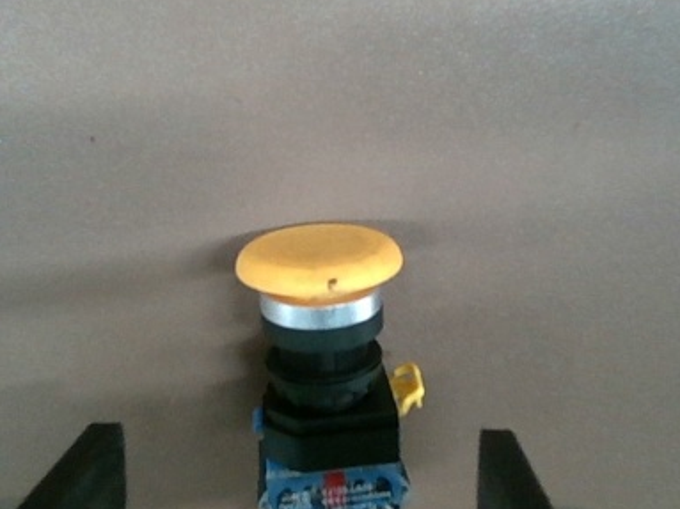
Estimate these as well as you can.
Q1. In the wrist cam view, is the button seen at [322, 368] up or down from where the gripper points, and by how much?
A1. The vertical component of the button seen at [322, 368]'s offset from the gripper axis, in the wrist image, is 3 centimetres up.

